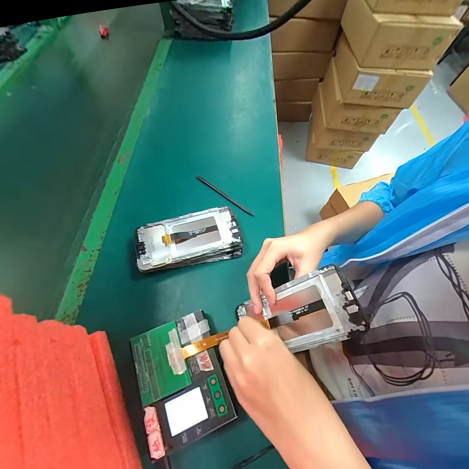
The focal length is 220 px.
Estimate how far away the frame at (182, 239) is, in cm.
34.5
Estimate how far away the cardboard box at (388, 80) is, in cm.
103.8
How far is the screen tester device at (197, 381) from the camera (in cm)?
26.4
